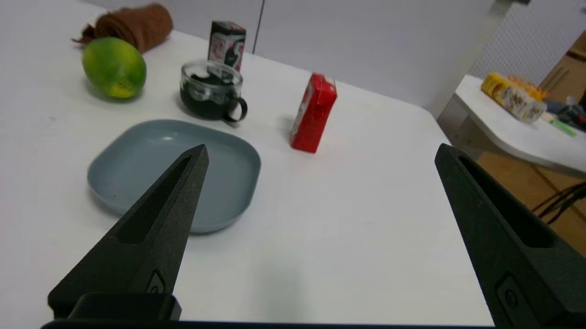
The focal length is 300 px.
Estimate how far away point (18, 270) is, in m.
0.187
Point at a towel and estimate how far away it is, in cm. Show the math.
Pixel: (133, 24)
Opposite edges: (74, 39), (173, 24)
Size in pixels = √((173 - 74)² + (39 - 24)²) = 100 px
Physical size ≈ 15.5 cm
Depth = focal length · physical size / size in pixels = 300 · 15.5 / 100 = 46.5 cm
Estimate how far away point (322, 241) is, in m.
0.278
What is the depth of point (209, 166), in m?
0.311
